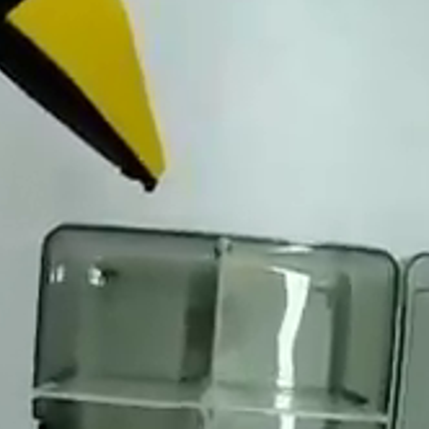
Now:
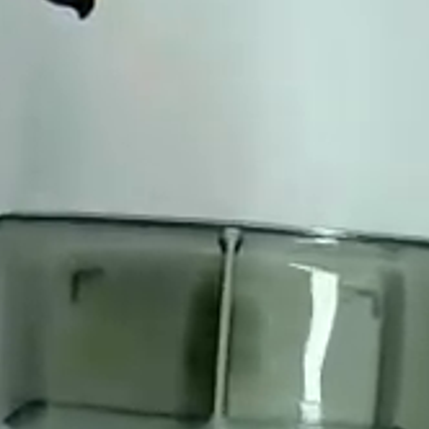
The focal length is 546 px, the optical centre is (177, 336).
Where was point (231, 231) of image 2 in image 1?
[223, 240]
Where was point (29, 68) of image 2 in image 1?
hidden
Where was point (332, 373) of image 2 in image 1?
[300, 349]
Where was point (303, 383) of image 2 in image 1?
[278, 356]
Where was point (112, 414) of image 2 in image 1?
[130, 380]
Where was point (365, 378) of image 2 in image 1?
[321, 354]
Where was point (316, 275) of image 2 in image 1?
[289, 275]
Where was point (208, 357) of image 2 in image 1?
[203, 337]
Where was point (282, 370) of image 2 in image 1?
[261, 347]
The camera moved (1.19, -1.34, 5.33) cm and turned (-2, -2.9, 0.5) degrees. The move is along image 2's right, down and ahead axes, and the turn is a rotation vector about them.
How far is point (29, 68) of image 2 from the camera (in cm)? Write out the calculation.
Same point in image 1: hidden, so can't triangulate
Depth ~ 16.1 cm
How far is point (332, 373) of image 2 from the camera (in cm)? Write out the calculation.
Same point in image 1: (300, 349)
Lens distortion: small
Without the rotation = (300, 349) rotated by (2, 2.9, -0.5) degrees = (329, 329)
Disparity in y = 329 - 373 = -44 px
Pixels from centre = 329 - 336 = -7 px
Depth = (focal length * move down - pixels from centre * move ahead) / disparity = (546 * (-1.34) - (-7) * 5.33) / (-44) = (-731.64 - (-37.31)) / (-44) = -694.33 / (-44) = 15.8 cm
